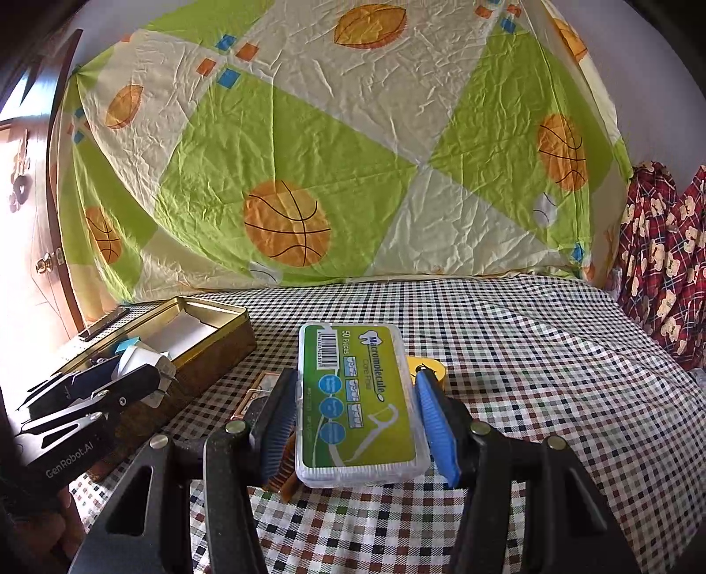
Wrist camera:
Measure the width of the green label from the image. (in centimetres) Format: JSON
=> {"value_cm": 4.1}
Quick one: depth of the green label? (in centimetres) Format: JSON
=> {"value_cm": 9.8}
